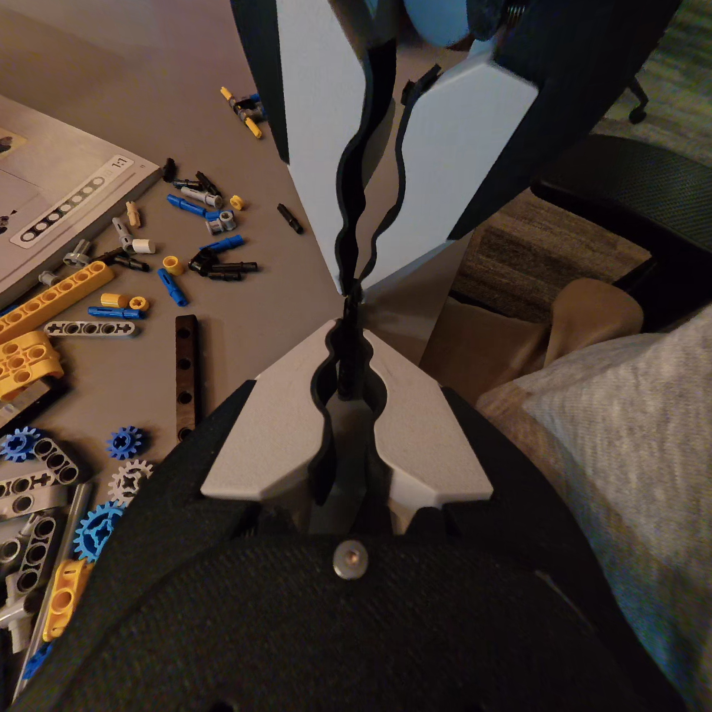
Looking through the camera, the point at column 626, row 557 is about 7.0 cm away.
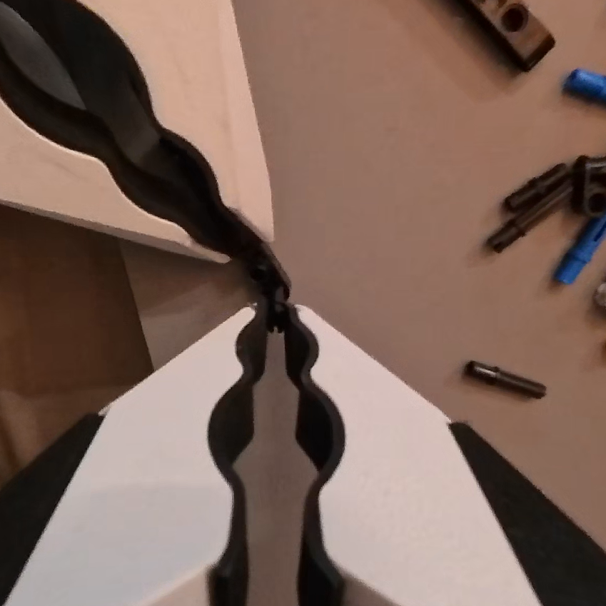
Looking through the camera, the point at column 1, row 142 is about 10.8 cm away.
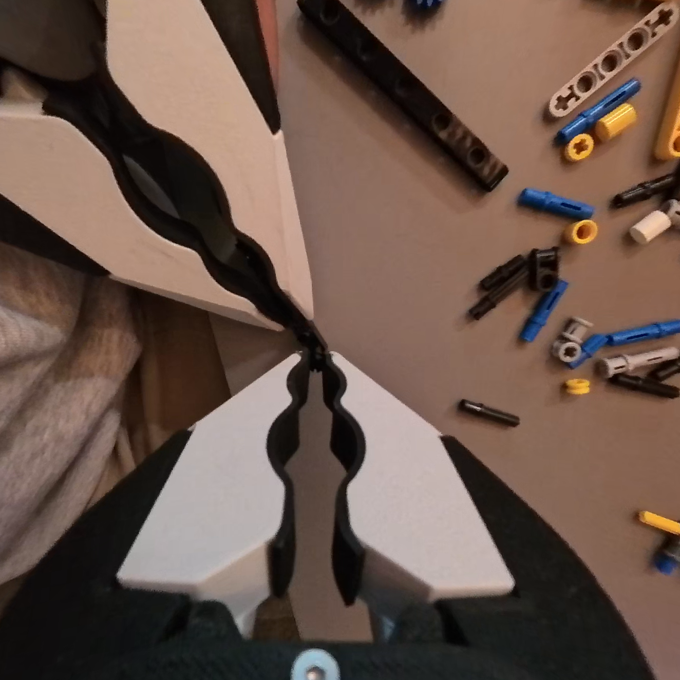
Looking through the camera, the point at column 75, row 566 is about 6.0 cm away.
